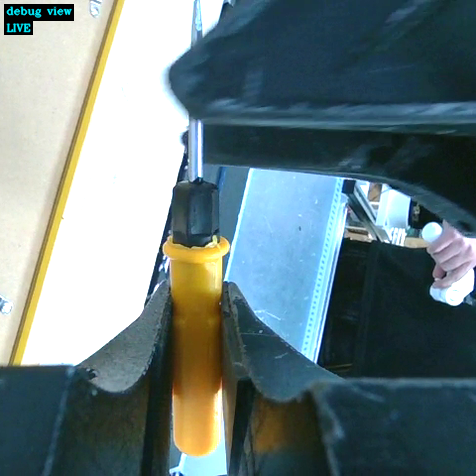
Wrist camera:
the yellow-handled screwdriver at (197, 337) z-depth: 125 millimeters
